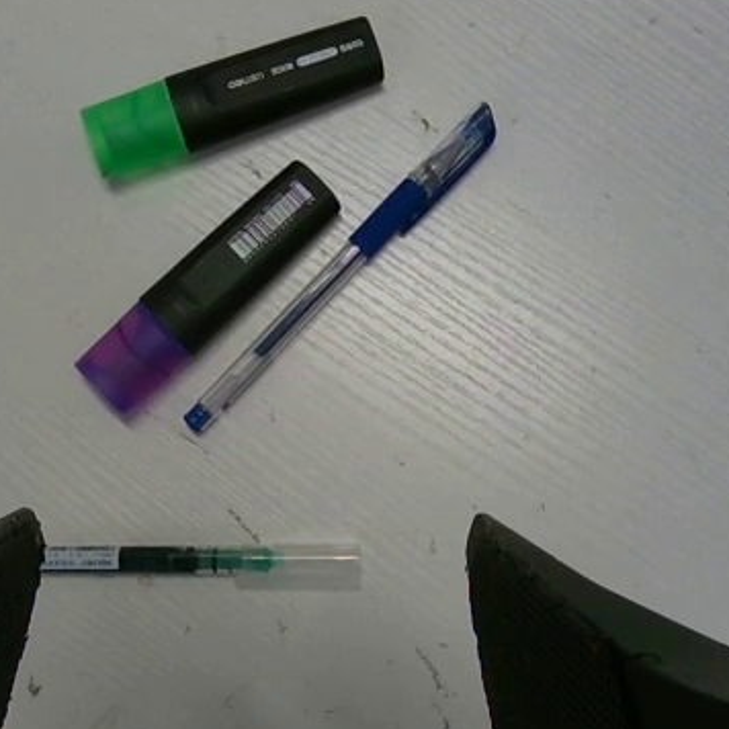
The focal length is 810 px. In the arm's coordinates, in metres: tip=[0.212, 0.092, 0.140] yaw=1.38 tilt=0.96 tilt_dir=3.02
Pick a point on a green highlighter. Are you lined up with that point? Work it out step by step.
Green highlighter: pixel (232, 95)
Spot straight below the gripper: (304, 516)
Gap right in the picture: about -0.023 m
Gap up in the picture: about 0.143 m
Picture right, in the arm's axes = (cos(yaw), sin(yaw)) = (cos(1.38), sin(1.38)) = (0.190, 0.982)
Picture up, in the arm's axes = (-sin(yaw), cos(yaw)) = (-0.982, 0.190)
Move = gap right * picture right + gap up * picture up = -0.023 * (0.190, 0.982) + 0.143 * (-0.982, 0.190) = (-0.145, 0.005) m
Target = tip + move = (0.212, 0.092) + (-0.145, 0.005) = (0.067, 0.097) m
Length of the move = sqrt((-0.145)^2 + 0.005^2) = 0.145 m
Lined up (within 0.02 m)? 0.145 >= 0.02, so no
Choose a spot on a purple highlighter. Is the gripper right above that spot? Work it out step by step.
Purple highlighter: pixel (209, 291)
Spot straight below the gripper: (304, 516)
Gap right in the picture: about -0.030 m
Gap up in the picture: about 0.076 m
Picture right, in the arm's axes = (cos(yaw), sin(yaw)) = (cos(1.38), sin(1.38)) = (0.190, 0.982)
Picture up, in the arm's axes = (-sin(yaw), cos(yaw)) = (-0.982, 0.190)
Move = gap right * picture right + gap up * picture up = -0.030 * (0.190, 0.982) + 0.076 * (-0.982, 0.190) = (-0.080, -0.015) m
Target = tip + move = (0.212, 0.092) + (-0.080, -0.015) = (0.132, 0.077) m
Length of the move = sqrt((-0.080)^2 + (-0.015)^2) = 0.081 m
Lined up (within 0.02 m)? 0.081 >= 0.02, so no
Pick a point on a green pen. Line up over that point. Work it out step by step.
Green pen: pixel (203, 560)
Spot straight below the gripper: (304, 516)
Gap right in the picture: about -0.034 m
Gap up in the picture: about -0.015 m
Picture right, in the arm's axes = (cos(yaw), sin(yaw)) = (cos(1.38), sin(1.38)) = (0.190, 0.982)
Picture up, in the arm's axes = (-sin(yaw), cos(yaw)) = (-0.982, 0.190)
Move = gap right * picture right + gap up * picture up = -0.034 * (0.190, 0.982) + (-0.015) * (-0.982, 0.190) = (0.008, -0.036) m
Target = tip + move = (0.212, 0.092) + (0.008, -0.036) = (0.220, 0.056) m
Length of the move = sqrt(0.008^2 + (-0.036)^2) = 0.037 m
Lined up before moving (within 0.02 m)? 0.037 >= 0.02, so no
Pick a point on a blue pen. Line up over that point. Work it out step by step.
Blue pen: pixel (340, 271)
Spot straight below the gripper: (304, 516)
Gap right in the picture: about 0.013 m
Gap up in the picture: about 0.085 m
Picture right, in the arm's axes = (cos(yaw), sin(yaw)) = (cos(1.38), sin(1.38)) = (0.190, 0.982)
Picture up, in the arm's axes = (-sin(yaw), cos(yaw)) = (-0.982, 0.190)
Move = gap right * picture right + gap up * picture up = 0.013 * (0.190, 0.982) + 0.085 * (-0.982, 0.190) = (-0.081, 0.029) m
Target = tip + move = (0.212, 0.092) + (-0.081, 0.029) = (0.131, 0.121) m
Length of the move = sqrt((-0.081)^2 + 0.029^2) = 0.086 m
Lined up before moving (within 0.02 m)? 0.086 >= 0.02, so no
